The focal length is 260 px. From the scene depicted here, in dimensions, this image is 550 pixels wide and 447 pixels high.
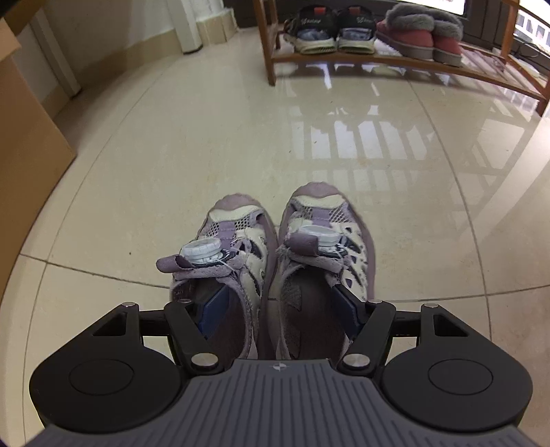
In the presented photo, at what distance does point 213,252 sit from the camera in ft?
0.560

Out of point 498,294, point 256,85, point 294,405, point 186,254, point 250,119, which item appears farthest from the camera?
point 256,85

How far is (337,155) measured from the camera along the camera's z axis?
1.032ft

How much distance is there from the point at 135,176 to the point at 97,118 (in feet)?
1.217

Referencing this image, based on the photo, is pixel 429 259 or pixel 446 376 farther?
pixel 429 259

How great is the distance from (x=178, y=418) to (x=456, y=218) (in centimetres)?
30.9

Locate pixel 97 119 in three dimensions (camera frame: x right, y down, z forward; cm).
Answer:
(-48.6, -28.0, 50.8)

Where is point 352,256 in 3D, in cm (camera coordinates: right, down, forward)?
(5.6, 2.4, 20.1)

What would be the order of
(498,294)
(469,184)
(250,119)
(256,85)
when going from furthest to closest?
1. (256,85)
2. (250,119)
3. (469,184)
4. (498,294)

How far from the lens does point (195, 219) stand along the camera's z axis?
289 millimetres

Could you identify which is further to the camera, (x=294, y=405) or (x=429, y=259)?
(x=429, y=259)

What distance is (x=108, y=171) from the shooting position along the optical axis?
0.371 meters

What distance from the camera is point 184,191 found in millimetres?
315

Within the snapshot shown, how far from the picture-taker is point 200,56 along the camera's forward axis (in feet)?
1.955

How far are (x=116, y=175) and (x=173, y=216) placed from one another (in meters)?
0.171

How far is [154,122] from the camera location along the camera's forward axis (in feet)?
1.393

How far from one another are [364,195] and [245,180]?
14.2 cm

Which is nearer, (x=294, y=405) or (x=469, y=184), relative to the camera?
(x=294, y=405)

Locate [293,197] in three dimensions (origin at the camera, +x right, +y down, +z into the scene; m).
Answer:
(0.011, -0.026, 0.242)

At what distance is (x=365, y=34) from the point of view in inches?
13.70

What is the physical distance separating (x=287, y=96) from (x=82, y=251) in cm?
40.9

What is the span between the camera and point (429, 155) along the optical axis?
0.988ft

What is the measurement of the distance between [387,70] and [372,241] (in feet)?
1.347
